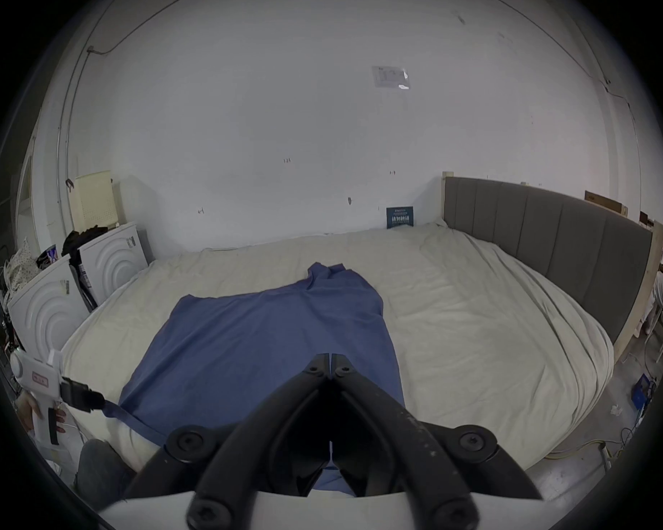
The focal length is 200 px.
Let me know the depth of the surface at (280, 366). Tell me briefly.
Along the camera's viewing axis, the surface at (280, 366) is 35.4 cm out.

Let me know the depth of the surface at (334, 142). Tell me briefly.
Along the camera's viewing axis, the surface at (334, 142) is 102.9 cm out.

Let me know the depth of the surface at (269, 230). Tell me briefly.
Along the camera's viewing axis, the surface at (269, 230) is 121.9 cm out.

